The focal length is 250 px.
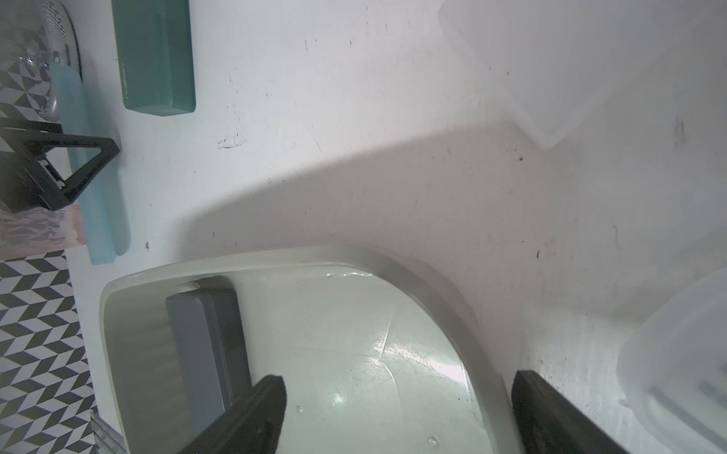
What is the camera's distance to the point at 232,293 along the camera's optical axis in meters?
0.225

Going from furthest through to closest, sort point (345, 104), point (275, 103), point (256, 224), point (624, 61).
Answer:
point (256, 224), point (275, 103), point (345, 104), point (624, 61)

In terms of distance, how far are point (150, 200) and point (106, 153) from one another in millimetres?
81

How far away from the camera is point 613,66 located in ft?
0.324

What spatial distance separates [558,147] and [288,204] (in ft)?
0.526

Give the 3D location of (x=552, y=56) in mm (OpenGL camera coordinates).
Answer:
(76, 69, -106)

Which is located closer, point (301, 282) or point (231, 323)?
point (301, 282)

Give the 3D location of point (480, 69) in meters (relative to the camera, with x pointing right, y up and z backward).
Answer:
(0.051, 0.072, -0.120)

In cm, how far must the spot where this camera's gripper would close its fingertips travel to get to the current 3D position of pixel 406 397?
8.5

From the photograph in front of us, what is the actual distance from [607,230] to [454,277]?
0.220ft

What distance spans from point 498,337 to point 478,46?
13.4 cm

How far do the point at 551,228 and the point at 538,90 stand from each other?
5.7 centimetres

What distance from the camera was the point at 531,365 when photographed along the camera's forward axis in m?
0.128

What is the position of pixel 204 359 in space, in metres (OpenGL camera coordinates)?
(-0.146, -0.104, -0.222)

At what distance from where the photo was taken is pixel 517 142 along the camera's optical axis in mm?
117

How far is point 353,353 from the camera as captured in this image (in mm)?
176

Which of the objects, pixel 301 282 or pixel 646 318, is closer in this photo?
pixel 646 318

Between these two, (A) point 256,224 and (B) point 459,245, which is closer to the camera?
(B) point 459,245

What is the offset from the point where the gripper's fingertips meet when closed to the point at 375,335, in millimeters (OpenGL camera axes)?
(-2, -11, -72)

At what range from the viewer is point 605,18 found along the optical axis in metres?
0.098

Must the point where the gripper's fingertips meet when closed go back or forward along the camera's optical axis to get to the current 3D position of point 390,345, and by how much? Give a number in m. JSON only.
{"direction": "forward", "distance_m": 0.068}

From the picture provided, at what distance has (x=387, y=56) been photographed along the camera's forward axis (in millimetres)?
139

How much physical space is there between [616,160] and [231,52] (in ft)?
0.800

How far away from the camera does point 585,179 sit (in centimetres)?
10.8

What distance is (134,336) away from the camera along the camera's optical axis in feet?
0.796

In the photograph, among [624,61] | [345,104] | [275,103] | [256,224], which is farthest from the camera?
[256,224]

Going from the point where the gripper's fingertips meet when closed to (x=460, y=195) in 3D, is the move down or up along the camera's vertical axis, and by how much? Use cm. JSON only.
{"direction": "up", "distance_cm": 6.9}
